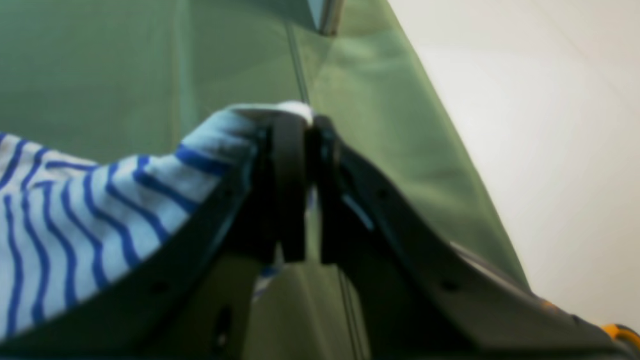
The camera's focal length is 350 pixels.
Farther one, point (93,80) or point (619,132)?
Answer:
point (619,132)
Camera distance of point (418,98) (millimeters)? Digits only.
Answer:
417
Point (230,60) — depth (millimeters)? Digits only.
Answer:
420
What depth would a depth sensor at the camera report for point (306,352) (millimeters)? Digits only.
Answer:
282
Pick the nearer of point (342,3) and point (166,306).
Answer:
point (166,306)
